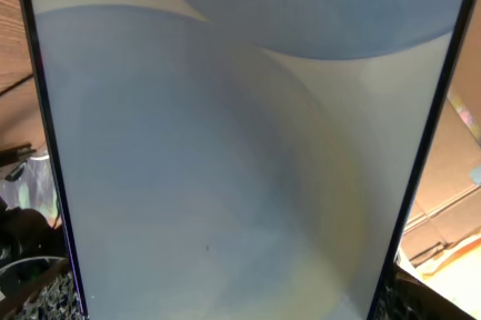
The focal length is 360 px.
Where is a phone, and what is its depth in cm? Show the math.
Pixel: (244, 67)
Endpoints: (49, 150), (428, 150)
Apparent span = 428 - 49 = 379 px
Real span ≈ 7.8 cm
Depth = focal length · real span / apparent span = 360 · 7.8 / 379 = 7.4 cm
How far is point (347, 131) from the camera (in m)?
0.072
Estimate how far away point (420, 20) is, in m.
0.062
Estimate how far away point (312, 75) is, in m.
0.068
